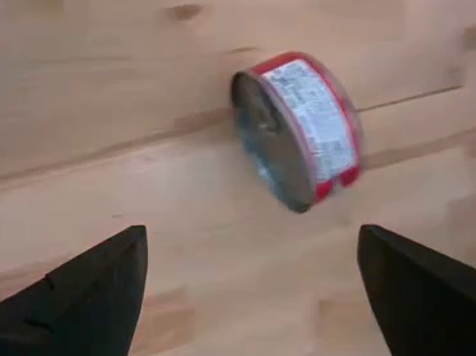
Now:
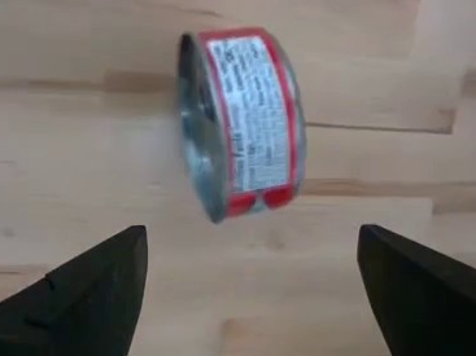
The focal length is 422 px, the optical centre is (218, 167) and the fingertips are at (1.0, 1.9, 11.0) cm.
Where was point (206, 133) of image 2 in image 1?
[272, 145]
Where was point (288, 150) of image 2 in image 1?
[350, 138]
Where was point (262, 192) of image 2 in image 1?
[339, 176]
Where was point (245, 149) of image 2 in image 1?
[319, 147]
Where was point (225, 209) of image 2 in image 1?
[312, 198]
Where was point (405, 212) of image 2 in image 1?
[444, 163]
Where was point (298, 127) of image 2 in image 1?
[353, 118]
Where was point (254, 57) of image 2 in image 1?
[304, 76]
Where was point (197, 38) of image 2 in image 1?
[253, 74]
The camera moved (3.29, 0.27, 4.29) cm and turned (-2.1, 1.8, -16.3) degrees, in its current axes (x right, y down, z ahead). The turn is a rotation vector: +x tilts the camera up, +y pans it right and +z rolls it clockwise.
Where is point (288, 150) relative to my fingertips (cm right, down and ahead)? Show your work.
In image 1: (350, 138)
Lens distortion: small
Without the rotation = (350, 138) rotated by (2.1, -1.8, 16.3) degrees = (341, 159)
Shift in x = 341 - 288 = 53 px
Pixels from centre = 341 - 218 = 123 px
Depth = (focal length * move right - pixels from centre * move ahead) / shift = (422 * 3.29 - 123 * 4.29) / 53 = (1388.38 - 527.67) / 53 = 860.71 / 53 = 16.2 cm
Right of the camera = (x - centre x) * depth / focal length = (288 - 218) * 16.2 / 422 = 2.7 cm
Down from the camera = (y - centre y) * depth / focal length = (150 - 167) * 16.2 / 422 = -0.7 cm
From the fingertips = (right, down, depth) - fingertips = (2.7, -0.7, 16.2) - (1.0, 1.9, 11.0) = (1.7, -2.6, 5.2) cm
Between the fingers? no
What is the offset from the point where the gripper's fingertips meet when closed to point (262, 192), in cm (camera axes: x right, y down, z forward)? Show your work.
In image 1: (339, 176)
Lens distortion: small
Without the rotation = (339, 176) rotated by (2.1, -1.8, 16.3) degrees = (320, 192)
Shift in x = 320 - 262 = 58 px
Pixels from centre = 320 - 218 = 102 px
Depth = (focal length * move right - pixels from centre * move ahead) / shift = (422 * 3.29 - 102 * 4.29) / 58 = (1388.38 - 437.58) / 58 = 950.8 / 58 = 16.4 cm
Right of the camera = (x - centre x) * depth / focal length = (262 - 218) * 16.4 / 422 = 1.7 cm
Down from the camera = (y - centre y) * depth / focal length = (192 - 167) * 16.4 / 422 = 1.0 cm
From the fingertips = (right, down, depth) - fingertips = (1.7, 1.0, 16.4) - (1.0, 1.9, 11.0) = (0.7, -0.9, 5.4) cm
Between the fingers? no
